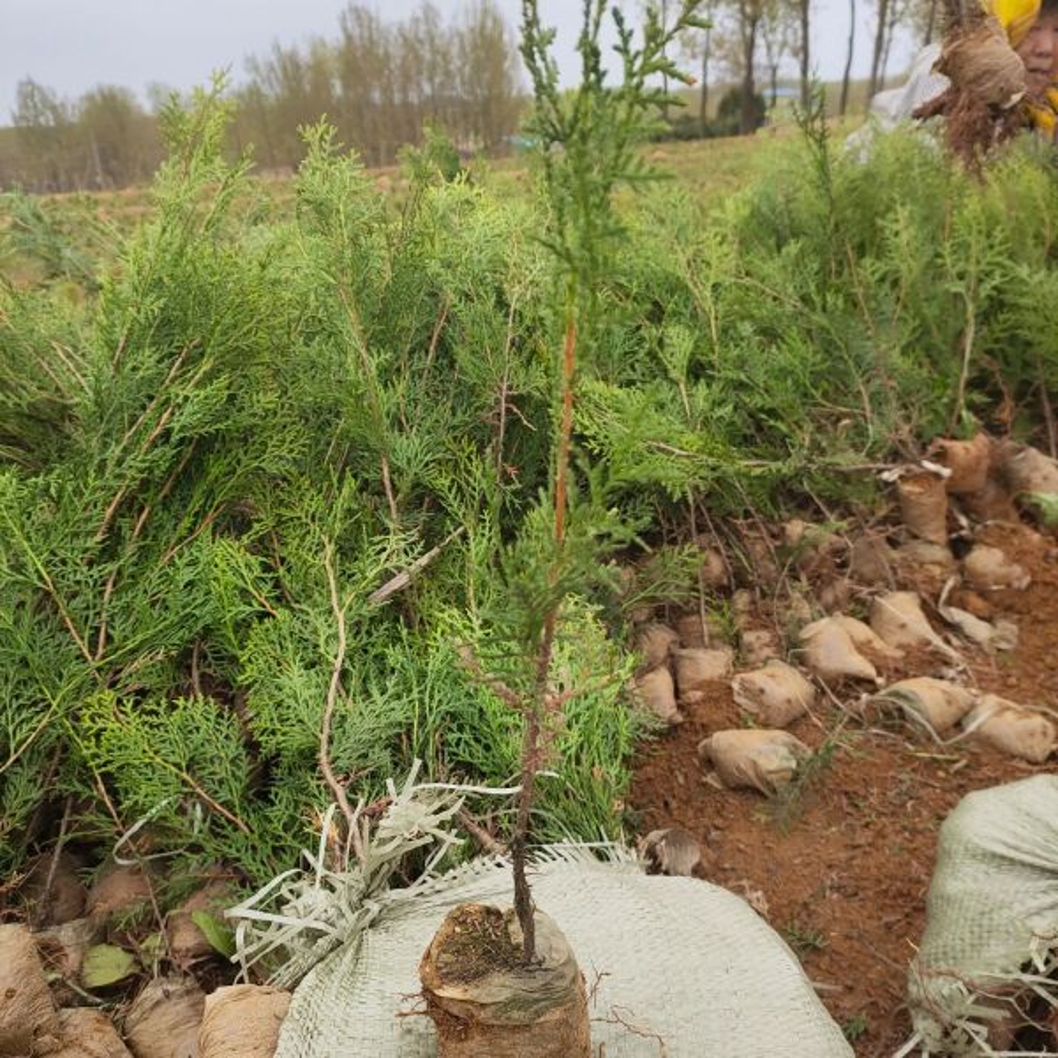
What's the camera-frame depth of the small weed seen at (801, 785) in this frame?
1.41 meters.
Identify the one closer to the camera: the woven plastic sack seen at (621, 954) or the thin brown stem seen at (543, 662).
The thin brown stem.
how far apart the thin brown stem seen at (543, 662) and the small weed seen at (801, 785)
0.56 meters.
